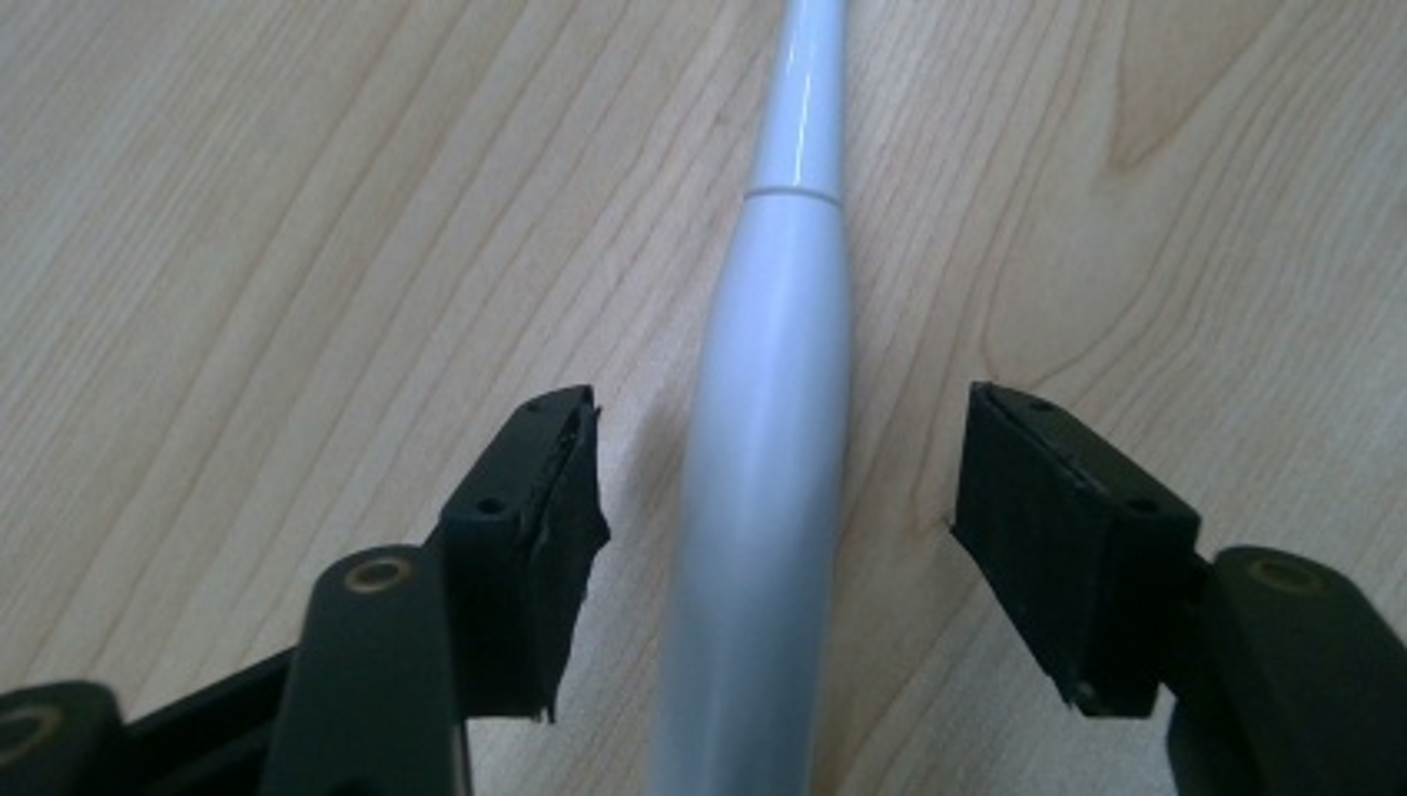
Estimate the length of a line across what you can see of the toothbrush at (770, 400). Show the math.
Actual size ~ 2.2 cm
Edge pixels: (698, 392), (846, 409)
Size in the image = sqrt((846 - 698)**2 + (409 - 392)**2) = 149 px
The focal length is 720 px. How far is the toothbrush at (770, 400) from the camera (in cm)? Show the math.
Distance = focal length * actual size / size in the image = 720 * 2.2 / 149 = 10.6 cm
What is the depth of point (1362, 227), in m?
0.116
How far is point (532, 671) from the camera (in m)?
0.072
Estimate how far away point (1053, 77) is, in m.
0.123
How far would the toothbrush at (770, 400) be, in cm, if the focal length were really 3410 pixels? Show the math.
Distance = focal length * actual size / size in the image = 3410 * 2.2 / 149 = 50.3 cm
